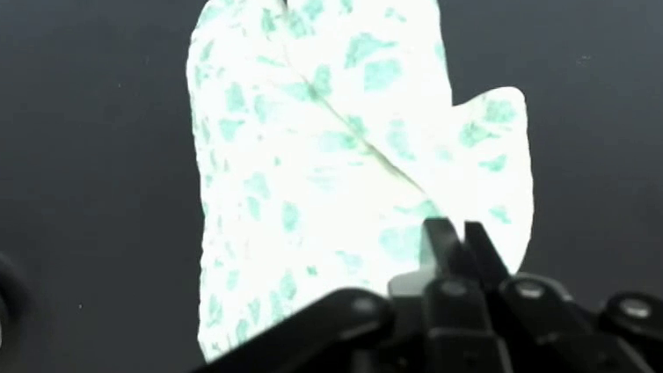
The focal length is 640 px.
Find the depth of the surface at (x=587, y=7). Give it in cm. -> Roughly 49.2 cm from the viewpoint.
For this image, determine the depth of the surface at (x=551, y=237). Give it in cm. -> Approximately 53.0 cm.
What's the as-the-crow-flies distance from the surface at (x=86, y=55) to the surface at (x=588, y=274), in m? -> Close to 0.437 m.
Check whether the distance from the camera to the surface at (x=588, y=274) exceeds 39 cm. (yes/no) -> yes
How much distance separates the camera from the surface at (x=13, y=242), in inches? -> It's 20.3 in away.
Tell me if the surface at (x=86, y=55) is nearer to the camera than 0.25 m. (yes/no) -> no
